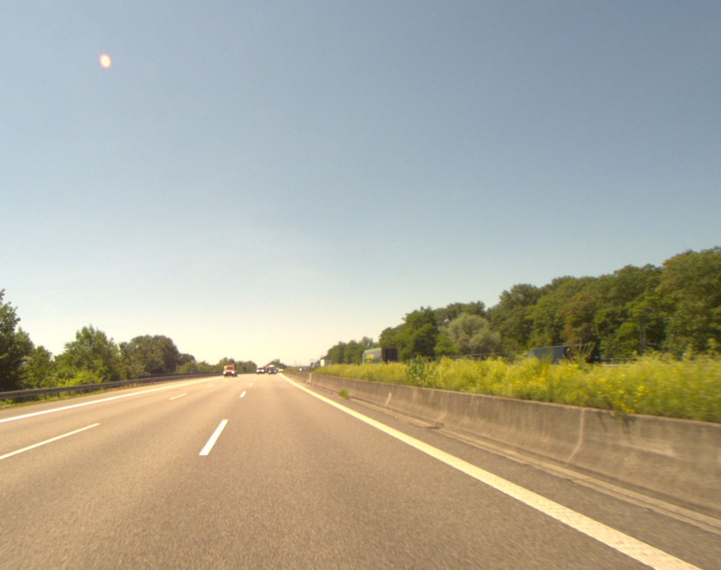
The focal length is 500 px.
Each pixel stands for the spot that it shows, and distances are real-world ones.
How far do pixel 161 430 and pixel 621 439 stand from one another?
10.0 metres

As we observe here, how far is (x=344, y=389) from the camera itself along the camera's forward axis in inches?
1049

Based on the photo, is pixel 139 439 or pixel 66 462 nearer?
pixel 66 462

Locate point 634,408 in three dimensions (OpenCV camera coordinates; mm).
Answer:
(3195, 1564, 6834)

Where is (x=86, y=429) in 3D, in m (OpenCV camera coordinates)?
(-7.84, 4.01, 12.60)

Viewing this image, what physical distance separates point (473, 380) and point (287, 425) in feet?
16.0

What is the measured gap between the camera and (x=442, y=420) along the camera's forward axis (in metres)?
12.2

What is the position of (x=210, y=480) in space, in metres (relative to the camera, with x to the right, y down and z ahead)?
(-2.18, 2.82, 6.70)

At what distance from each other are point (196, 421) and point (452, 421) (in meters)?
7.50

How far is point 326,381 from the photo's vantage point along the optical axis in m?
34.1

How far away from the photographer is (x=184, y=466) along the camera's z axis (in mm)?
7690

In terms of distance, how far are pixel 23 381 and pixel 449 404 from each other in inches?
1275

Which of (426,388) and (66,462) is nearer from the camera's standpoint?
(66,462)

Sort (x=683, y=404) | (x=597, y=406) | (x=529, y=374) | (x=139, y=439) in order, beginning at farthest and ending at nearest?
(x=529, y=374) > (x=139, y=439) > (x=597, y=406) > (x=683, y=404)

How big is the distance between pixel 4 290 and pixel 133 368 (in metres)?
30.8

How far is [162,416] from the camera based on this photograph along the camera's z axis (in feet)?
52.6

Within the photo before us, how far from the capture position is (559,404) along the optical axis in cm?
890

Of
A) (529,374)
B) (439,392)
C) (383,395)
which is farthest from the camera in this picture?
(383,395)

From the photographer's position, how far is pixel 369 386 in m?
20.8

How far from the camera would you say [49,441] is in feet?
33.4

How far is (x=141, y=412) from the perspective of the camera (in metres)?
17.7

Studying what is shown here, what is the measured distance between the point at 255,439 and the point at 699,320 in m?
90.1

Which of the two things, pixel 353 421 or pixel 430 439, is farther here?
pixel 353 421
